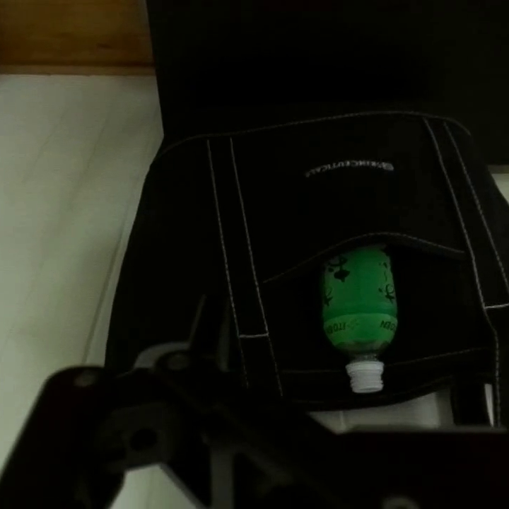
Input: Before I pick it up, is the bottle at 360,300 wider than 0.03 m? Yes or no?
Output: yes
Input: Figure out the length of the bottle at 360,300.
Output: approx. 0.123 m
Input: Give the depth of the bottle at 360,300 relative to the camera.
Output: approx. 0.427 m
